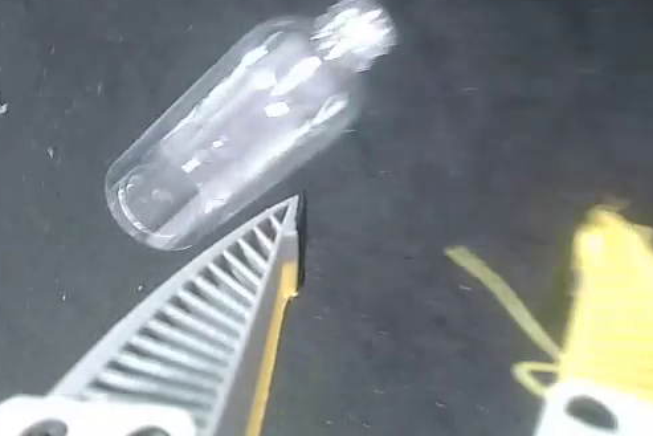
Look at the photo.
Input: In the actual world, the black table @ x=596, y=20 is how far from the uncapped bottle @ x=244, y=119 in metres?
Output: Approx. 0.129 m.
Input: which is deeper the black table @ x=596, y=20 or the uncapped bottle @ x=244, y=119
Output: The uncapped bottle.
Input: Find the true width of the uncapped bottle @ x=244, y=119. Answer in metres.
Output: Approx. 0.050 m.
